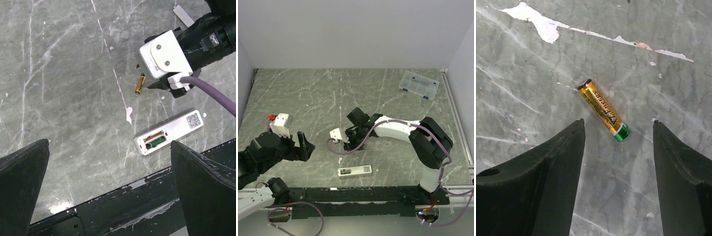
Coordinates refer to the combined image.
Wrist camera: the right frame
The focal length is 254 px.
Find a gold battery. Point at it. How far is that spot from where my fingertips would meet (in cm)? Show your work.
Where the fingertips would meet: pixel (617, 128), depth ~ 14.9 cm
Gold battery: pixel (604, 111), depth ~ 15.2 cm
Ahead = object depth - fingertip depth = 15.2 - 14.9 = 0.3 cm
Right of the fingertips ~ -0.8 cm
Down from the fingertips ~ -1.0 cm
Straight-line distance = sqrt(ahead**2 + right**2 + down**2) = sqrt(0.3**2 + (-0.8)**2 + (-1.0)**2) = 1.3 cm
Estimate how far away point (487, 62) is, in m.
0.149
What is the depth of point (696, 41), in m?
0.155
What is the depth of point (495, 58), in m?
0.149
